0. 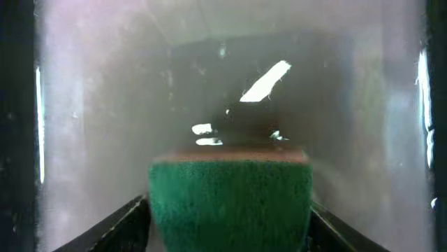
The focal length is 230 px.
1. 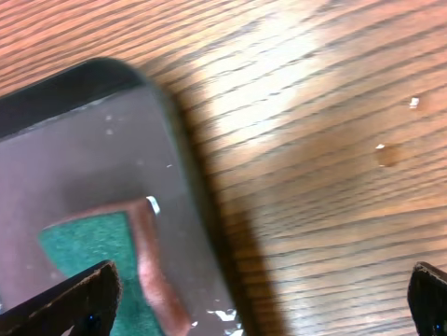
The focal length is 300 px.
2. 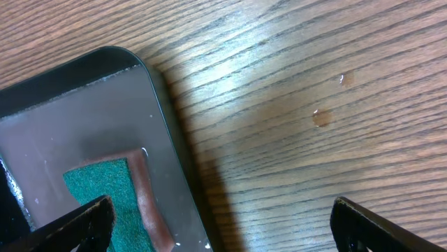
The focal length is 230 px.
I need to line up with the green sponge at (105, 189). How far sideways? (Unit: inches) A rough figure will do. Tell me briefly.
3 inches to the left, roughly.
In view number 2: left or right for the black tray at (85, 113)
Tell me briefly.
Left!
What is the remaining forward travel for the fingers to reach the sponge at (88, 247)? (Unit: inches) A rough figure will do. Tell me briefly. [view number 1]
Close to 2 inches.
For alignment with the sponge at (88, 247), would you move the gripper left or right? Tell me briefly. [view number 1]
Left for the sponge at (88, 247).
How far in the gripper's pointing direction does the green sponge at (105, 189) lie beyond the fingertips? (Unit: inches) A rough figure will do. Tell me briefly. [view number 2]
That'd be 2 inches.
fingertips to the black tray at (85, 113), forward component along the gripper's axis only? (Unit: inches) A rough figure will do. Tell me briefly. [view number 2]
Looks like 4 inches.
